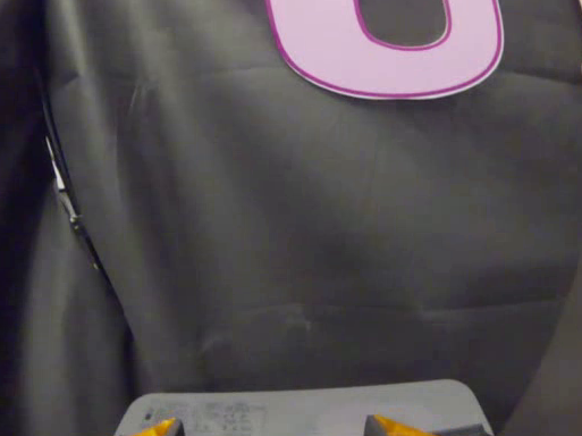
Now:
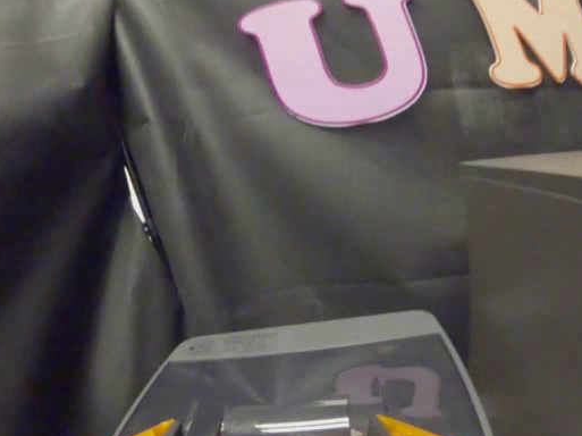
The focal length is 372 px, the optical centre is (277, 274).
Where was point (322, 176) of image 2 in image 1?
[334, 169]
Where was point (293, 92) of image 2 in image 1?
[304, 42]
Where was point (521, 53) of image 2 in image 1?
out of view
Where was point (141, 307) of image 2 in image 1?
[76, 343]
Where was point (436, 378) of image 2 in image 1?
out of view
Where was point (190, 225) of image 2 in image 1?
[136, 229]
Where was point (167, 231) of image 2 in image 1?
[103, 236]
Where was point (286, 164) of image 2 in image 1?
[283, 146]
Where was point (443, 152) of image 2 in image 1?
[501, 155]
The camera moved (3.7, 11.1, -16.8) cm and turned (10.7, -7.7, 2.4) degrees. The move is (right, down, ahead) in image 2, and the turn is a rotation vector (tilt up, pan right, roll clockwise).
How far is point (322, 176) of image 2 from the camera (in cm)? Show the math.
In image 1: (334, 169)
Lens distortion: too large to triangulate
Depth ≈ 54.4 cm
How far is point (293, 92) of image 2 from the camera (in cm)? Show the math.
In image 1: (304, 42)
Lens distortion: too large to triangulate
Depth ≈ 50.3 cm
